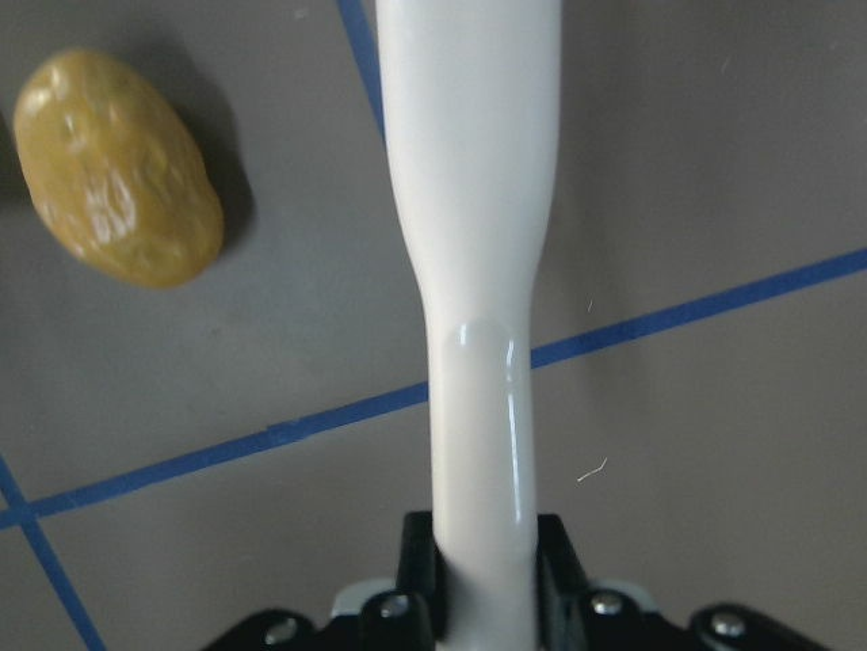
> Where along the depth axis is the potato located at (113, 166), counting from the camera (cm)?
21.7
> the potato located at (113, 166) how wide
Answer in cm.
6.1
